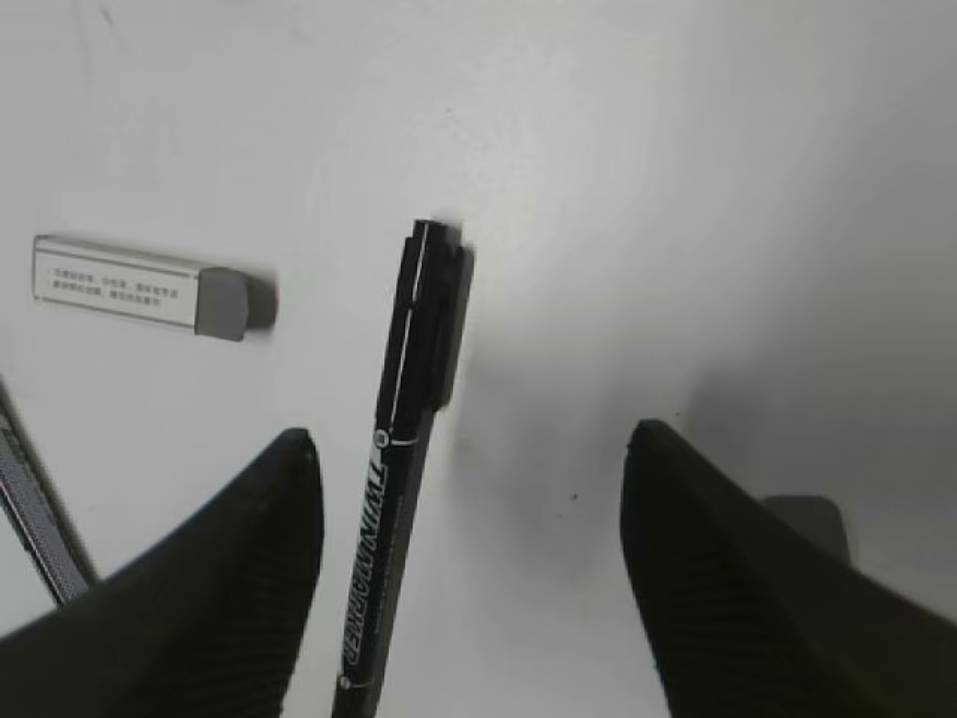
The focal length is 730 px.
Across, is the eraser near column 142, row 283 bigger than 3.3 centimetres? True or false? False.
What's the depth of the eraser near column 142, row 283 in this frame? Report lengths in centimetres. Depth: 16.7 centimetres.
